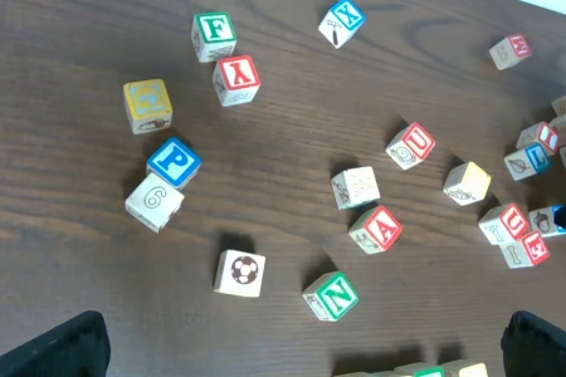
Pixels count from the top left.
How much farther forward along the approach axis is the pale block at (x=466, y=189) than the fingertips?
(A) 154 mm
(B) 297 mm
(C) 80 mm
(B)
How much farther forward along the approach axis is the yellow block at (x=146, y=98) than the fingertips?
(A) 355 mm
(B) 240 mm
(B)
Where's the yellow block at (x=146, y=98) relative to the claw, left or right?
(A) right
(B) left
(B)
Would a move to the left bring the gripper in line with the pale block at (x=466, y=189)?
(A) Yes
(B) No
(B)
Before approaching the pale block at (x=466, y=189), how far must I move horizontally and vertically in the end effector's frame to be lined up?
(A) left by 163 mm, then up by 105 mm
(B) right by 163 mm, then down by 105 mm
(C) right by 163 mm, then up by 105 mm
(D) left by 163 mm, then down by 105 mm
(B)
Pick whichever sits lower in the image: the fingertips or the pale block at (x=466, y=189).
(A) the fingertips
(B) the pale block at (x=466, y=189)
(A)
